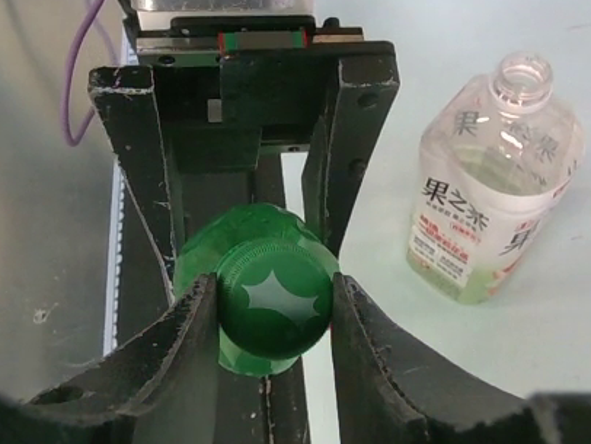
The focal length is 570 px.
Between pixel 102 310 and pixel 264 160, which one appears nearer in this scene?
pixel 102 310

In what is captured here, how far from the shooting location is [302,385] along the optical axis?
0.442 m

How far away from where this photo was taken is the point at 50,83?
619 millimetres

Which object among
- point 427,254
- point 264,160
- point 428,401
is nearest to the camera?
point 428,401

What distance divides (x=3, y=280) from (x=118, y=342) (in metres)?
0.134

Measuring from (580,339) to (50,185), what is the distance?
489 mm

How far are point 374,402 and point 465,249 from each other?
0.295 metres

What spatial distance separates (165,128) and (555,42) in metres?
0.482

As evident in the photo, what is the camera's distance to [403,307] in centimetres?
45.8

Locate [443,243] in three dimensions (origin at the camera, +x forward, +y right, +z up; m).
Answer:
(0.387, 0.100, -0.015)

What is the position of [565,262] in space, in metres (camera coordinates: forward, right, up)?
(0.461, 0.217, -0.033)

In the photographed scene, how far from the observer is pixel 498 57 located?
1.856 feet

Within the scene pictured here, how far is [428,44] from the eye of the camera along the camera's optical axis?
1.915ft

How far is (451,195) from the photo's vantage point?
1.130ft

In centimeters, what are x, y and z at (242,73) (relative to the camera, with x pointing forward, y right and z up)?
(20.0, -1.9, 5.2)

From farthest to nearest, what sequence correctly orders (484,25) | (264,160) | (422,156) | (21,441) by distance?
(484,25) > (264,160) > (422,156) > (21,441)

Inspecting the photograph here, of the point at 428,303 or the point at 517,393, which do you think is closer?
the point at 517,393

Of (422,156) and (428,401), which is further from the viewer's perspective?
(422,156)

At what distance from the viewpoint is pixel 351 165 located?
21.7 cm

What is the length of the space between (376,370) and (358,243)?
1.323ft

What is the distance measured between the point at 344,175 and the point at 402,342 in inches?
5.05

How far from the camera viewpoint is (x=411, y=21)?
0.601m

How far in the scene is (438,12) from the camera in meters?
0.603
